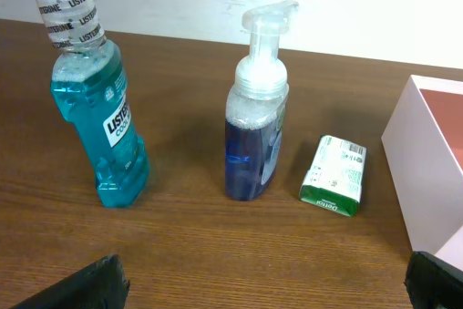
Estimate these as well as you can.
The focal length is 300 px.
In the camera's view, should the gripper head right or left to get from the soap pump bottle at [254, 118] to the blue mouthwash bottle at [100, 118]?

Left

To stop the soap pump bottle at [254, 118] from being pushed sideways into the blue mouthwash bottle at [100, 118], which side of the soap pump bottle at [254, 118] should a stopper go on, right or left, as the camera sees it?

Left

